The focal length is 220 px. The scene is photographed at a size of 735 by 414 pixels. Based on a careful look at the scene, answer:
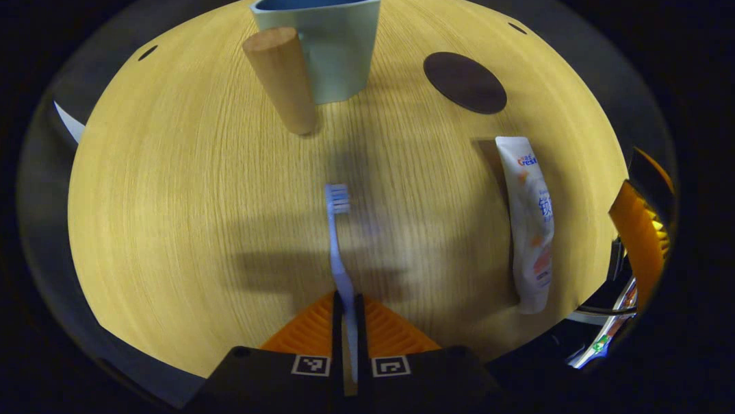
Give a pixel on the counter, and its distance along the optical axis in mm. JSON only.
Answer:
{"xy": [184, 227], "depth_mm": 145}

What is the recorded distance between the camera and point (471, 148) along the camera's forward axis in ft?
0.598

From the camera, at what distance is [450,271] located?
0.163 m

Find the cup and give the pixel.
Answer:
[326,41]

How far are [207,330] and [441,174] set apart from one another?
27.0cm

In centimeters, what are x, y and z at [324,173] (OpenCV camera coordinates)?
(-3.3, -2.9, 16.5)

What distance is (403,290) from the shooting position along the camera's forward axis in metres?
0.158

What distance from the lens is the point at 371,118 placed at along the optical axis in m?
0.177

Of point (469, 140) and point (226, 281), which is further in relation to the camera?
point (469, 140)

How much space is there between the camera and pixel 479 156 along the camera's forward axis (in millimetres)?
181

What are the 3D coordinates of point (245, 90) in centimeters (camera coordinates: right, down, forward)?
(-12.3, -13.7, 17.0)

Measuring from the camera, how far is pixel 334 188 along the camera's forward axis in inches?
6.34

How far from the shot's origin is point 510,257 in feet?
0.558

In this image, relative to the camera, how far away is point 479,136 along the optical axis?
186 mm

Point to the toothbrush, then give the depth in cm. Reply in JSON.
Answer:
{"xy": [341, 275], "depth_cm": 14.8}

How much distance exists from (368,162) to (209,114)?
17.5 centimetres

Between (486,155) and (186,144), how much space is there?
0.298m

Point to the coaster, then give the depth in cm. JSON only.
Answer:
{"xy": [465, 82], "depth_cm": 19.2}

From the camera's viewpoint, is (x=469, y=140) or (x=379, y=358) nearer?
(x=379, y=358)

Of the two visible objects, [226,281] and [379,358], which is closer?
[379,358]

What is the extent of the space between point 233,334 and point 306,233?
0.430 feet
